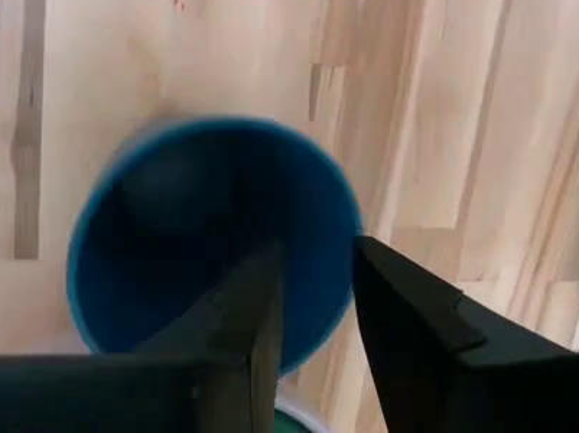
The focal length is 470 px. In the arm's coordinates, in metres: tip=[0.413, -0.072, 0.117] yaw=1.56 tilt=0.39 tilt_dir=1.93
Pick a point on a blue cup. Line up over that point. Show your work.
Blue cup: pixel (218, 186)
Where the gripper would land: (210, 169)
Gap right in the image ~ 0.003 m
Gap up in the image ~ -0.008 m
Image right, in the arm's axes = (cos(yaw), sin(yaw)) = (cos(1.56), sin(1.56)) = (0.011, 1.000)
Image up, in the arm's axes = (-sin(yaw), cos(yaw)) = (-1.000, 0.011)
Move = gap right * image right + gap up * image up = 0.003 * (0.011, 1.000) + (-0.008) * (-1.000, 0.011) = (0.008, 0.003) m
New position = tip + move = (0.413, -0.072) + (0.008, 0.003) = (0.421, -0.069) m
Length of the move = sqrt(0.008**2 + 0.003**2) = 0.009 m
Lined up before the move (within 0.02 m)? 0.009 < 0.02, so yes
